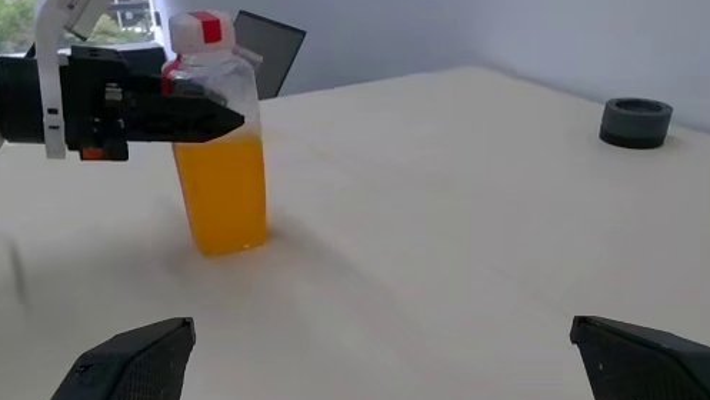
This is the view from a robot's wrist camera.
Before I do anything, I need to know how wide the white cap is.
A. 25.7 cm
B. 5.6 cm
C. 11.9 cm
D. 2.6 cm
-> D
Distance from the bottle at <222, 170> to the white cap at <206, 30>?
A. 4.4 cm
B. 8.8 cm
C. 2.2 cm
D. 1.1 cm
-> B
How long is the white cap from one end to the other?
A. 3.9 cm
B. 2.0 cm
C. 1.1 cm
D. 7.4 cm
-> A
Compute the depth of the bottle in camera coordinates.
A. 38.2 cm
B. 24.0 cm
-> A
